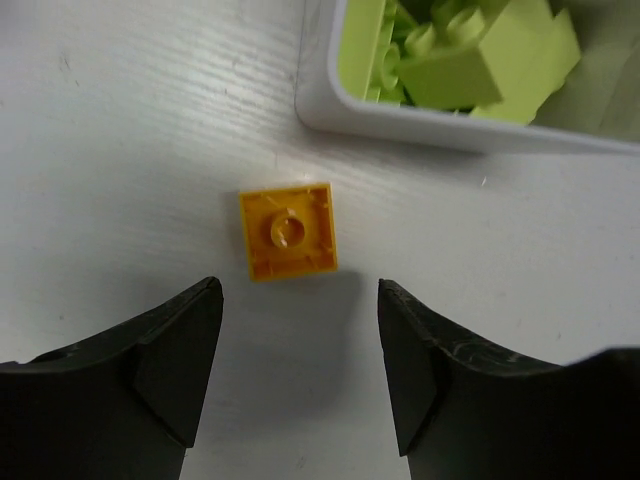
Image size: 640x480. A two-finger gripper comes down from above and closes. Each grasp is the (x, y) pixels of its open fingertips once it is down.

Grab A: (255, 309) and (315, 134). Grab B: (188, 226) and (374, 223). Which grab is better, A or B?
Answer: B

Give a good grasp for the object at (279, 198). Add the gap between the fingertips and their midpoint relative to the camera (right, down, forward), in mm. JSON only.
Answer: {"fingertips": [[213, 232], [353, 219]], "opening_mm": 55, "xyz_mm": [-11, -7, 153]}

